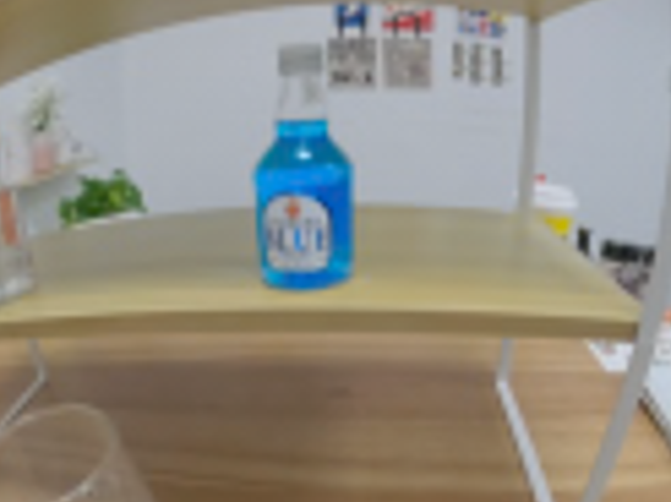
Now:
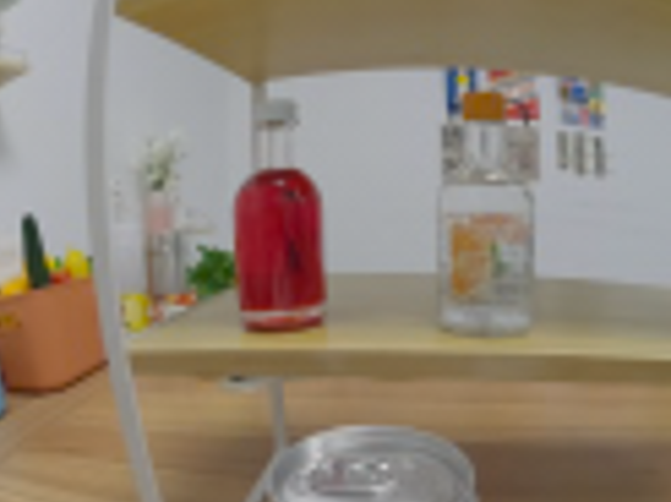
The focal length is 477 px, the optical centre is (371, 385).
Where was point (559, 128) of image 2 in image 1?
[454, 38]
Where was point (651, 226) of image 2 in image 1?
[553, 136]
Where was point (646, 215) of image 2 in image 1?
[547, 125]
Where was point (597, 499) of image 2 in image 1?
[257, 419]
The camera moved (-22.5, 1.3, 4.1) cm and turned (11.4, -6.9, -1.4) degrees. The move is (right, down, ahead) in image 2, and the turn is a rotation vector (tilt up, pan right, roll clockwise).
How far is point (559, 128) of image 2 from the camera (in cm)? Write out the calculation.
Same point in image 1: (454, 38)
Lens distortion: too large to triangulate
Depth by eye: about 166.1 cm
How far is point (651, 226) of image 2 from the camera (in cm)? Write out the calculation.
Same point in image 1: (553, 136)
Lens distortion: too large to triangulate
Depth by eye: about 174.9 cm
